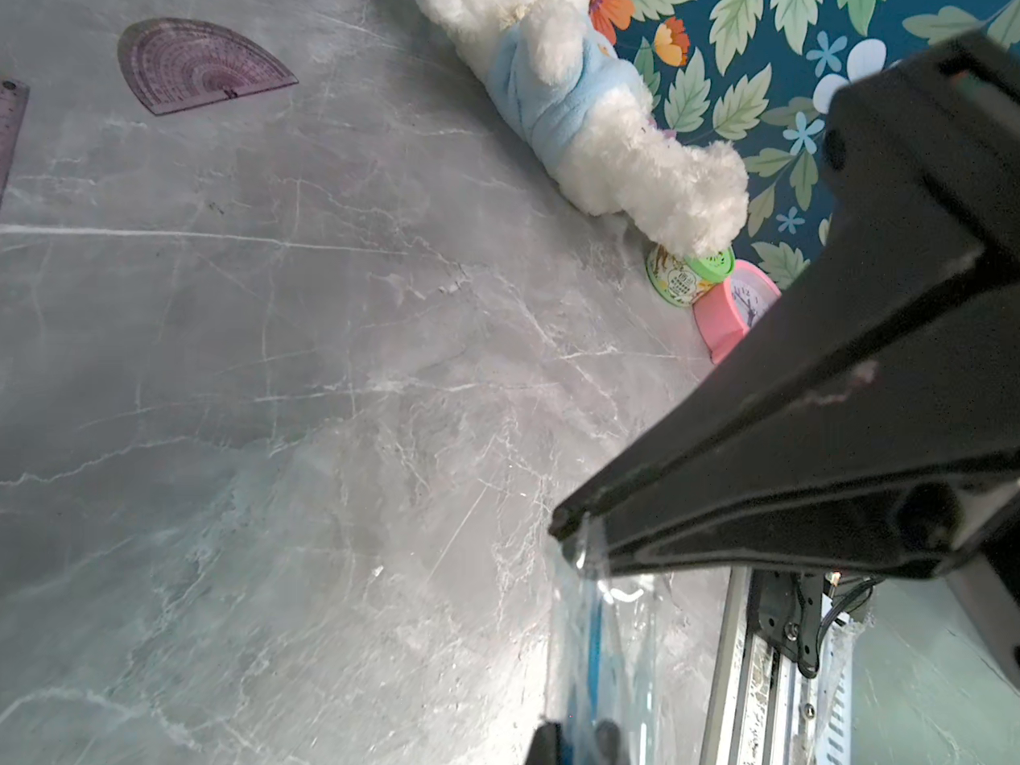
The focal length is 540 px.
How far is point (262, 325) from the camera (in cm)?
28.9
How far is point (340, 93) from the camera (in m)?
0.379
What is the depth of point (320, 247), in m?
0.325
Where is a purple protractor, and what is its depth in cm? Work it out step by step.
Pixel: (187, 64)
Endpoints: (123, 74), (257, 44)
Span in the image = √((257 - 123)² + (74 - 44)²) = 137 px
Physical span ≈ 8.3 cm
Distance = focal length · physical span / span in the image = 540 · 8.3 / 137 = 32.7 cm
